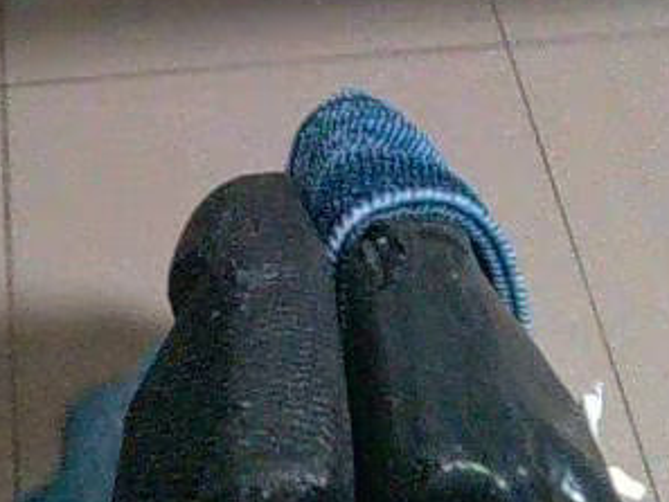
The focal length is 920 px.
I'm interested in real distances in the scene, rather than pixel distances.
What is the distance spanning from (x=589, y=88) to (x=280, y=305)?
0.908 metres

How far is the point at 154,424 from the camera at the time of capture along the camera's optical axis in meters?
0.064

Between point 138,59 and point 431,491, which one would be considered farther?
point 138,59

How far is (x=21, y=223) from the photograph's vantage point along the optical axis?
780 millimetres

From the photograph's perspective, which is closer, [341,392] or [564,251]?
[341,392]

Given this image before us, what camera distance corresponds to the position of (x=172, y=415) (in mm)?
63

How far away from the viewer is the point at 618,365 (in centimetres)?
83.5

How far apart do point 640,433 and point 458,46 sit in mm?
393

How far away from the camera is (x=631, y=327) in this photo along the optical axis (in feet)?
2.782

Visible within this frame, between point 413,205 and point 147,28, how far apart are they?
2.710 ft

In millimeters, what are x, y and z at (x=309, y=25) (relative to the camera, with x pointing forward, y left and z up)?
(886, 26, 221)

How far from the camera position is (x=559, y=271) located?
2.798 ft

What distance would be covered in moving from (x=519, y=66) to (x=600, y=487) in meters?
0.893

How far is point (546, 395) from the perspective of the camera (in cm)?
6.7

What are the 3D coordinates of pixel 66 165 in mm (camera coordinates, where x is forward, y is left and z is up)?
(802, 243, 75)

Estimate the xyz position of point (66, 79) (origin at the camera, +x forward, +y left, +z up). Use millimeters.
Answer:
(827, 253, 159)

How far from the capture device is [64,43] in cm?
83.7

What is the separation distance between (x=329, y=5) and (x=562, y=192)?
289 mm

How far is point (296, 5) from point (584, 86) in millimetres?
299

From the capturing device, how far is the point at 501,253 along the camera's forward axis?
0.083 meters
